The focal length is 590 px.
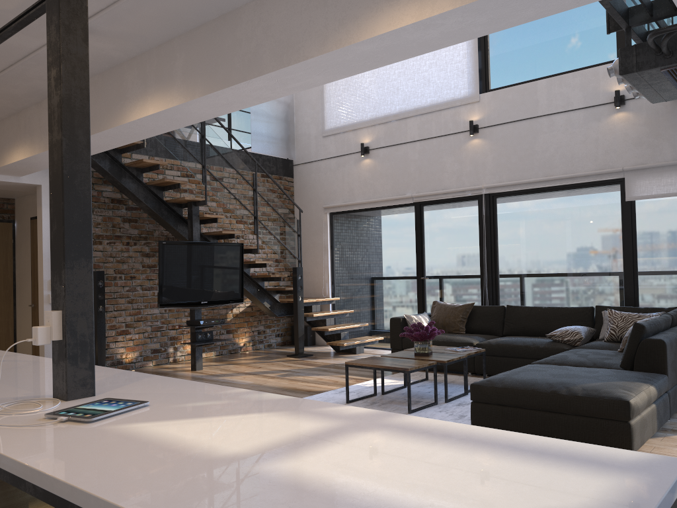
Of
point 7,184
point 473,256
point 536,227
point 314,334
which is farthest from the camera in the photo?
point 314,334

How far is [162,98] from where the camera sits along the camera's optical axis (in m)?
3.92

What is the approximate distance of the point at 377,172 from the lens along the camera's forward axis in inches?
330

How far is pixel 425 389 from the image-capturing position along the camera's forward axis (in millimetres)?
5411

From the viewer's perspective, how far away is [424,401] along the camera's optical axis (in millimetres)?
4942

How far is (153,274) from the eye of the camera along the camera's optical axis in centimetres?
743

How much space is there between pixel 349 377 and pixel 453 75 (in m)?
4.11

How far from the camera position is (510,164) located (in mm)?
7089

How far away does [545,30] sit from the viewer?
6883 mm

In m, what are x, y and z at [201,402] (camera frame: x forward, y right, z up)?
(1.84, -0.43, -0.44)

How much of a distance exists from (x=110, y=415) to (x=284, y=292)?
6602 millimetres

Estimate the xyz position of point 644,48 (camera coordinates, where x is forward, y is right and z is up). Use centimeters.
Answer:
(411, 215, 150)

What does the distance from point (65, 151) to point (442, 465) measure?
1550 millimetres

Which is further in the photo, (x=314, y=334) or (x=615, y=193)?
(x=314, y=334)

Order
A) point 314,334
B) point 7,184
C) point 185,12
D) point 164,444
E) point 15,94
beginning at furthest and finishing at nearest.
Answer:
point 314,334 > point 7,184 > point 15,94 > point 185,12 > point 164,444

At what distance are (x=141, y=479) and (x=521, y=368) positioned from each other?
359 cm

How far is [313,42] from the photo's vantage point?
3.04 metres

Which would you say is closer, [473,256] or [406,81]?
[473,256]

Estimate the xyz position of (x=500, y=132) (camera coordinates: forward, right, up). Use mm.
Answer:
(7170, 1985, 1594)

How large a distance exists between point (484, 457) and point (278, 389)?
15.0 ft

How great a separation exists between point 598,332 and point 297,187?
513 cm

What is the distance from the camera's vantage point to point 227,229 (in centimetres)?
837

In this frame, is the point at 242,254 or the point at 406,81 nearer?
the point at 242,254
